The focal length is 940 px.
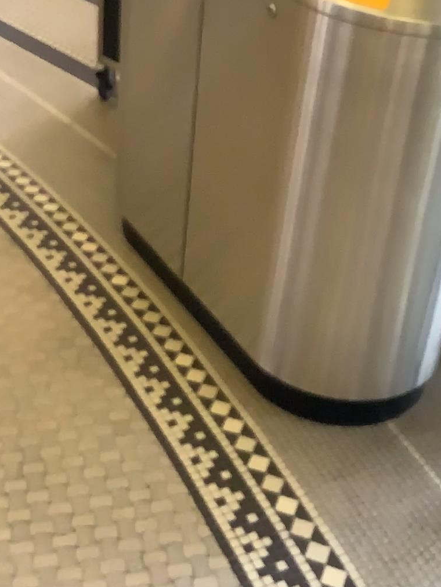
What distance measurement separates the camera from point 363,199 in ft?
6.00

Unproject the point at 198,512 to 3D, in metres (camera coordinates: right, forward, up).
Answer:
(-0.04, 1.96, -0.44)

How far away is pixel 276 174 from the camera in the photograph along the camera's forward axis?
1907mm

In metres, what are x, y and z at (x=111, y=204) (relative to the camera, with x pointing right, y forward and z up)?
(-0.34, 2.92, 0.28)

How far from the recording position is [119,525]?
6.30 ft

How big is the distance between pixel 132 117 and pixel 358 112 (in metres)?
0.83

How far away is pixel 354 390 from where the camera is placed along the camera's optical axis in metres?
2.12

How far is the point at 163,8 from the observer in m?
2.17

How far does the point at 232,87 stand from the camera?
6.58 ft

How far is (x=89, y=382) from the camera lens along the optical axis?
7.42ft

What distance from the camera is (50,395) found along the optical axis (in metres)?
2.22

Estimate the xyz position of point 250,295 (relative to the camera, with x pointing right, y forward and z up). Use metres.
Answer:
(0.07, 2.14, 0.00)

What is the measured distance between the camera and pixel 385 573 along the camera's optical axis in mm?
1861
